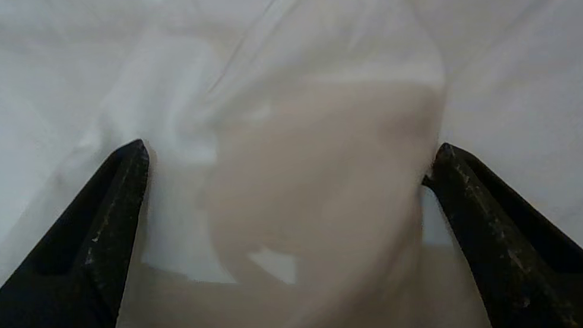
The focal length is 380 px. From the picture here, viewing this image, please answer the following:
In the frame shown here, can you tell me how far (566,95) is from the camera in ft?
0.471

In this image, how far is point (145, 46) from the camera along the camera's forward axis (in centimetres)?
14.3

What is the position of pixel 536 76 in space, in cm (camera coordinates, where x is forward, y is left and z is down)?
(14.1, -8.6, -3.1)

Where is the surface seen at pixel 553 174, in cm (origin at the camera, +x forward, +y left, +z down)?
(13.6, -8.9, 0.4)

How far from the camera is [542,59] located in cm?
14.2

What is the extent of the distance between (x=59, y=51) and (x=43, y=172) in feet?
0.167

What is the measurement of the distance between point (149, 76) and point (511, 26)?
12.9 centimetres

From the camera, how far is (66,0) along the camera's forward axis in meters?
0.153

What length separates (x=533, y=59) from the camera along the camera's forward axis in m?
0.141

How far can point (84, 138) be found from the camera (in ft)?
0.414

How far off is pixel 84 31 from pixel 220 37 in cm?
5.5

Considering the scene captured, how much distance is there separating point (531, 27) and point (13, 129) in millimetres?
184

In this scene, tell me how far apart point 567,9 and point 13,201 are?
20.0 cm

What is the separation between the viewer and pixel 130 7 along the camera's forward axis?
15.4 centimetres

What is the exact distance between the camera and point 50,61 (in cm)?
13.9

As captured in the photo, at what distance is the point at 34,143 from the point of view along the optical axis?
4.88 inches

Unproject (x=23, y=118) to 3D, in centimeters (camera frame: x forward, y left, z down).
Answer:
(12.7, 9.4, -1.6)

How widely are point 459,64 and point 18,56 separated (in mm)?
164
